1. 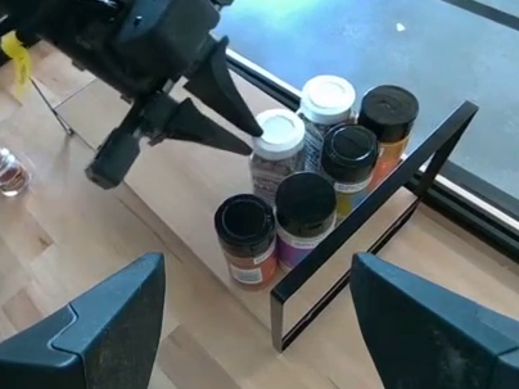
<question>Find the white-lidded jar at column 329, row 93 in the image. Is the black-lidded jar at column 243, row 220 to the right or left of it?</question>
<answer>left</answer>
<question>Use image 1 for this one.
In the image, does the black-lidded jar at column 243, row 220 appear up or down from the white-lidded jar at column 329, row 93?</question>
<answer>down</answer>
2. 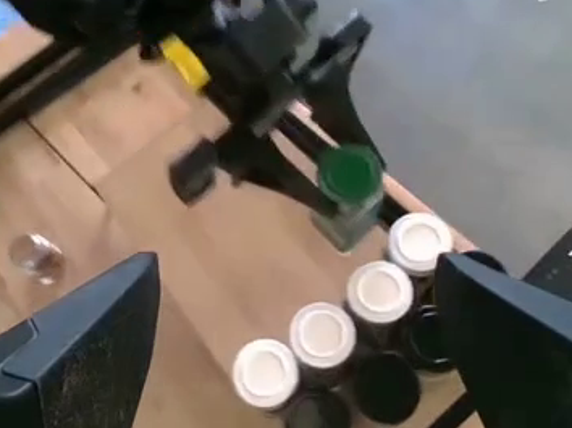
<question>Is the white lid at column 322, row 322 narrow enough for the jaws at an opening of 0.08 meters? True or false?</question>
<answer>true</answer>
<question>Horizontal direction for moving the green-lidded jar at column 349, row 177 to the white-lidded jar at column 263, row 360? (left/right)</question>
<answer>left</answer>
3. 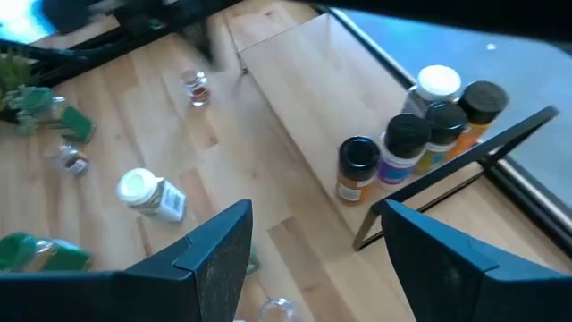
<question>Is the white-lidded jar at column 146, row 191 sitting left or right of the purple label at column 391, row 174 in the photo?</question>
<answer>left</answer>
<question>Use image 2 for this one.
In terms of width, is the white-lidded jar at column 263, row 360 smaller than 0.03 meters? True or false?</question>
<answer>false</answer>
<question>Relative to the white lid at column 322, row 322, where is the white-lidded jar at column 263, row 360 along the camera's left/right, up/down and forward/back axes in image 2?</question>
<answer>0.041 meters to the left; 0.026 meters down; 0.005 meters back</answer>
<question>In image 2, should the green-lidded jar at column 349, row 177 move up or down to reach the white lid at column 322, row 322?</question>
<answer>down</answer>
